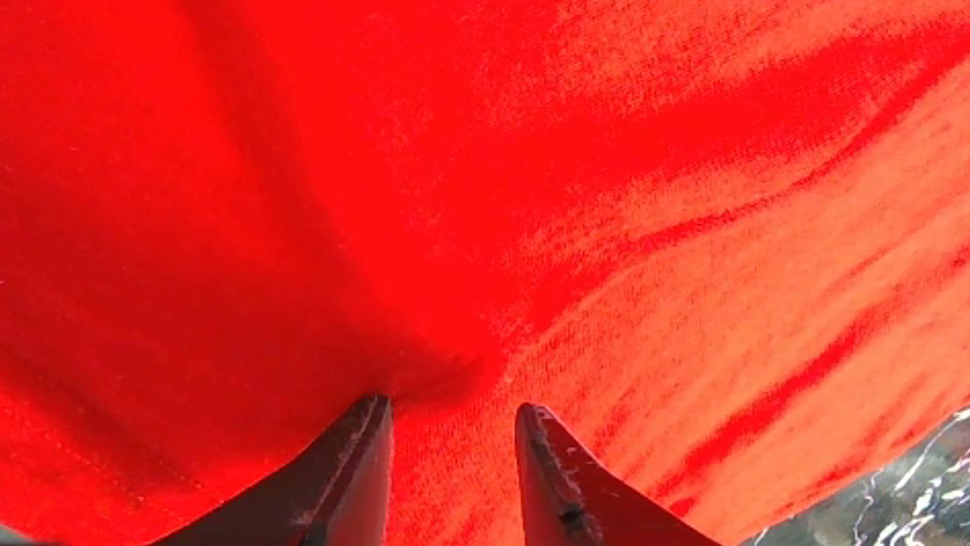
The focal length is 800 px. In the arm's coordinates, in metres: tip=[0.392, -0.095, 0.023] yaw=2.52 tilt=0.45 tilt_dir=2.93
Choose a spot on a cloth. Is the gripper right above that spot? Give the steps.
Cloth: at (685, 132)
Going straight down, the gripper lands at: (433, 387)
Offset right in the picture ≈ 0.046 m
Offset up in the picture ≈ 0.047 m
Picture right, in the arm's axes = (cos(yaw), sin(yaw)) = (cos(2.52), sin(2.52)) = (-0.813, 0.582)
Picture up, in the arm's axes = (-sin(yaw), cos(yaw)) = (-0.582, -0.813)
Move = offset right × picture right + offset up × picture up = 0.046 × (-0.813, 0.582) + 0.047 × (-0.582, -0.813) = (-0.065, -0.011) m
Target = tip + move = (0.392, -0.095) + (-0.065, -0.011) = (0.327, -0.106) m
Length of the move = √((-0.065)² + (-0.011)²) = 0.066 m
Lined up (within 0.02 m)? 0.066 ≥ 0.02, so no
